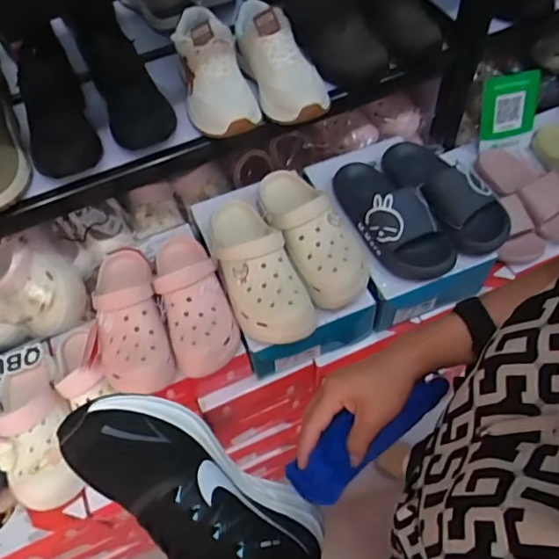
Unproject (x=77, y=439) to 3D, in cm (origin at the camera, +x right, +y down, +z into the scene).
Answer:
(-15.6, 12.4, 39.9)

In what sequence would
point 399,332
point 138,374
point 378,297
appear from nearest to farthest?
point 138,374 < point 378,297 < point 399,332

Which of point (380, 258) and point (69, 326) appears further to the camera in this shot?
point (69, 326)

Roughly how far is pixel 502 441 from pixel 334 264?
0.454m

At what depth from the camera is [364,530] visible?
1.291 metres

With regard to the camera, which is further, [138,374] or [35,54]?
[35,54]

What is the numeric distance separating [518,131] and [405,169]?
313mm

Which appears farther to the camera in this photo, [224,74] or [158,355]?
[224,74]

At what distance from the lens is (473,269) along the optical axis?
0.803 meters

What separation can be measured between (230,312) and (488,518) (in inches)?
20.31

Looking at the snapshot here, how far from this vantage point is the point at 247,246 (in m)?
0.742

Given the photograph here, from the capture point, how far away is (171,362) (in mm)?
720

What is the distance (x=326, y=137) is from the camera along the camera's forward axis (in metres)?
1.018

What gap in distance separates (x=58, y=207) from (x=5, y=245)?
144 mm

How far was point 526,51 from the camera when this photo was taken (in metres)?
1.039

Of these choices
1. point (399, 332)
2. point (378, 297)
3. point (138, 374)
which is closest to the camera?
point (138, 374)

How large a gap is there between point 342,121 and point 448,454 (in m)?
0.764

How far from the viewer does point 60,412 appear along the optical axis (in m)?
0.767

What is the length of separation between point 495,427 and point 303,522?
235mm

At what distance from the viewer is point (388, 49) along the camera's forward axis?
0.849 meters

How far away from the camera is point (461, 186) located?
814 mm

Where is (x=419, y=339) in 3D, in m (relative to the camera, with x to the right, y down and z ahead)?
(0.130, 0.056, 0.476)

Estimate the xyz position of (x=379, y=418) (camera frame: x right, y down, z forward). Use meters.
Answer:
(0.092, 0.128, 0.472)
